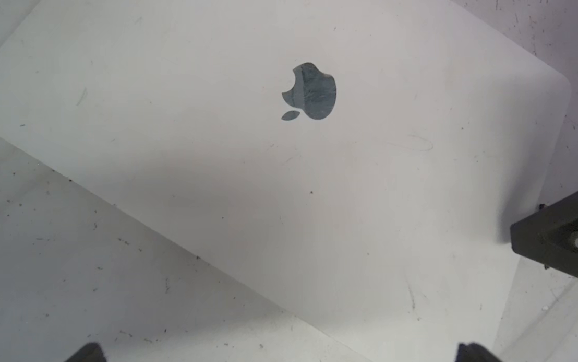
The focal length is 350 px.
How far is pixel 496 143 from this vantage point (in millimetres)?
218

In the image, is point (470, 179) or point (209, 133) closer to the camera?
point (209, 133)

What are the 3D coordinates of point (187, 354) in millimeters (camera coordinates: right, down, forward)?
(-52, 82, 183)

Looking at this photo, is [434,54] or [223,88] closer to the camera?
[223,88]

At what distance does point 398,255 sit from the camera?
0.197 m

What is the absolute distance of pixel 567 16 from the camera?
26.4cm

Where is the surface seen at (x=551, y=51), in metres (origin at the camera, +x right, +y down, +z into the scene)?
(0.193, -0.089, 0.256)

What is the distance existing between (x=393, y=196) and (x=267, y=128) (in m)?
0.080

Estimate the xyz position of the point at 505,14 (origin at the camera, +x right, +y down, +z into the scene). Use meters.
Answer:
(0.159, -0.114, 0.254)

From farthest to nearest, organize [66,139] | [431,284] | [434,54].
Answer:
[434,54] → [431,284] → [66,139]

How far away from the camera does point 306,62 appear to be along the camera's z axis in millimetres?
206

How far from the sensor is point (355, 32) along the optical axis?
0.704 ft

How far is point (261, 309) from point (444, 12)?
0.209 metres

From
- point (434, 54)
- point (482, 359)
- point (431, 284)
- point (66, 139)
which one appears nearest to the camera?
point (482, 359)

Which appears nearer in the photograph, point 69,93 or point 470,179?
point 69,93

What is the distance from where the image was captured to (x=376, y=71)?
21.2cm

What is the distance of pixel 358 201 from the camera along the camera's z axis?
7.79 inches

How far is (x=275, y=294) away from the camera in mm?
185

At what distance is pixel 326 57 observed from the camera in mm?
208

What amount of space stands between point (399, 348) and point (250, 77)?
0.523ft

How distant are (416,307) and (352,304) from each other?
0.118ft

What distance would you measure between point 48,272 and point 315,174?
0.144 metres

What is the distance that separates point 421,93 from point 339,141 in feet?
0.203
